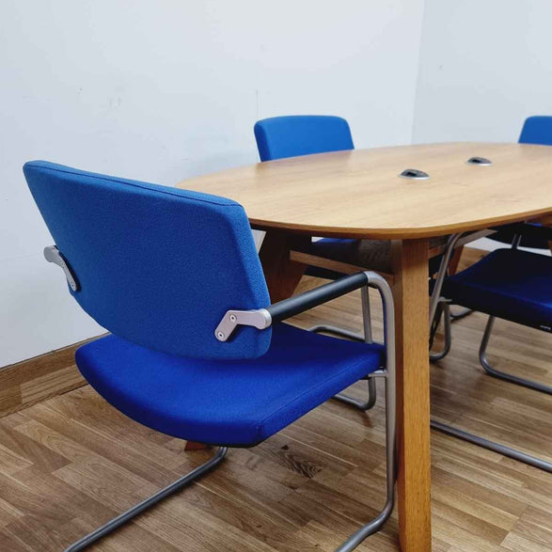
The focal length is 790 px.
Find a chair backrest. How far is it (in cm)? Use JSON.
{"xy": [154, 259], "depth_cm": 119.1}
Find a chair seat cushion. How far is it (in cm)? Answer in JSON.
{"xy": [226, 384], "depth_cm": 144.2}
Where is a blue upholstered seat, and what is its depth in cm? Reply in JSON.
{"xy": [197, 346], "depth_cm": 126.7}
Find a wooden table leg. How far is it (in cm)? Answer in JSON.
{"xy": [412, 398], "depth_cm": 163.1}
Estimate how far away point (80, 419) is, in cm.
220.4
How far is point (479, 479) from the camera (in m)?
2.00
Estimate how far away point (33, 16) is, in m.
2.00
